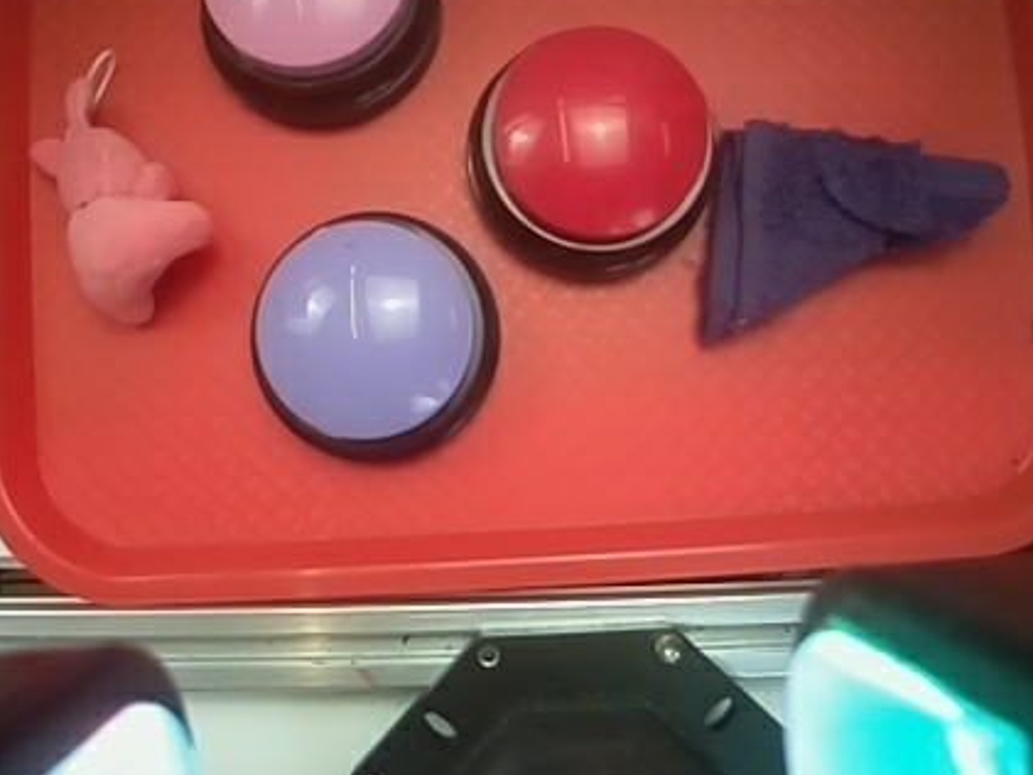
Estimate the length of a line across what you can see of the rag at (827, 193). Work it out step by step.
True span: about 5.2 cm
Opposite edges: (799, 128), (859, 268)
Span in the image = sqrt((859 - 799)^2 + (268 - 128)^2) = 152 px
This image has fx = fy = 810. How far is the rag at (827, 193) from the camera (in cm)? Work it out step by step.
Depth = focal length * true span / span in the image = 810 * 5.2 / 152 = 27.7 cm
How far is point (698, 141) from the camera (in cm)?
25.9
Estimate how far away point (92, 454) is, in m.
0.279
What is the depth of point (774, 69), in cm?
29.1
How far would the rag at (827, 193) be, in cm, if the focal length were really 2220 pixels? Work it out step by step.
Depth = focal length * true span / span in the image = 2220 * 5.2 / 152 = 75.9 cm
